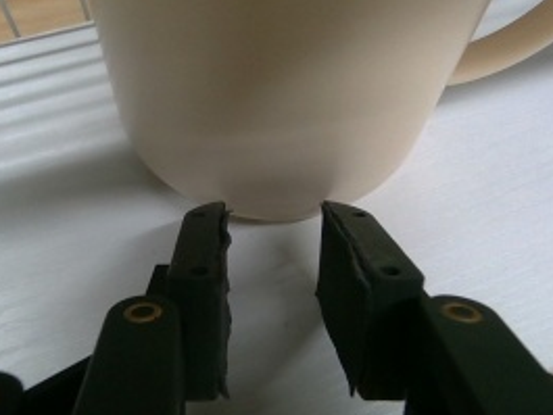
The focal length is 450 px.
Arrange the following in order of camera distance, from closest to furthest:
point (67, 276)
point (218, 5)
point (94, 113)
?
1. point (218, 5)
2. point (67, 276)
3. point (94, 113)

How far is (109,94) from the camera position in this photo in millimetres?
137

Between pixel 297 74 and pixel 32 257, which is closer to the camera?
pixel 297 74

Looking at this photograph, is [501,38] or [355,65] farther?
[501,38]

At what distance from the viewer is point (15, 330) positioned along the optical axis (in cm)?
10.2

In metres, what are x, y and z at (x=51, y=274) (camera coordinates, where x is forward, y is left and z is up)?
(0.109, 0.057, -0.017)

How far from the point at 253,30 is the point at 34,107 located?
0.093m

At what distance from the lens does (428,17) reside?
77 mm

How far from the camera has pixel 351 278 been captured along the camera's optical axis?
7.9cm

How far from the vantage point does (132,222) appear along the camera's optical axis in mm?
118

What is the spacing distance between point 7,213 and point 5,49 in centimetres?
6.4

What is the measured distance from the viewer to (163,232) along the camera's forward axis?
117 millimetres

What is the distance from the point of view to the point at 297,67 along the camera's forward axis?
79 mm

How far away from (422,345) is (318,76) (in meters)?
0.047

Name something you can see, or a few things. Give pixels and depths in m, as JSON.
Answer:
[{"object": "mug", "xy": [278, 67], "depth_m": 0.078}]

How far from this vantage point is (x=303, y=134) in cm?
9.4

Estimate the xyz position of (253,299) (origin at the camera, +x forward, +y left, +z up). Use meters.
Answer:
(0.111, 0.006, -0.023)

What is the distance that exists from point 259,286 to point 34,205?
65mm
